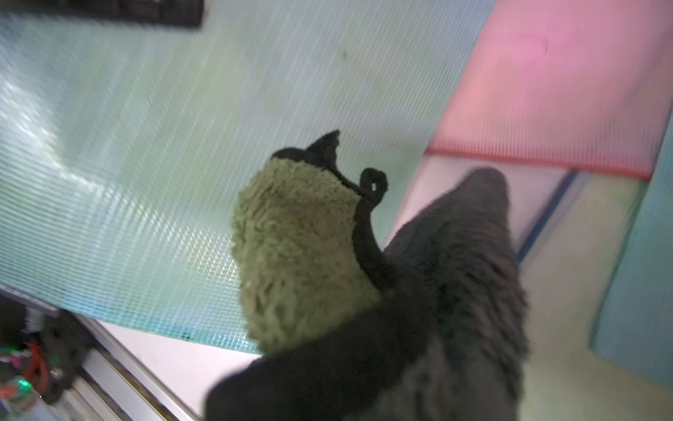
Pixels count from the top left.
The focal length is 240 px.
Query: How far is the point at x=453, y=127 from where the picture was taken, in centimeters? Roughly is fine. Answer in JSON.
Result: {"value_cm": 20}
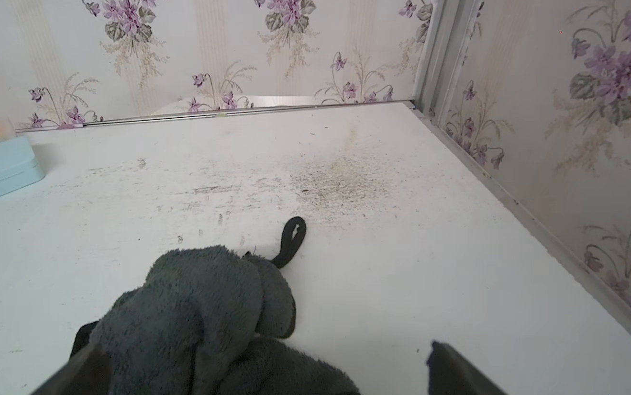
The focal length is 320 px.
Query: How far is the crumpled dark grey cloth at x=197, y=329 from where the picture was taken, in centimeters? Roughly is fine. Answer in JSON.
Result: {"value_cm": 14}
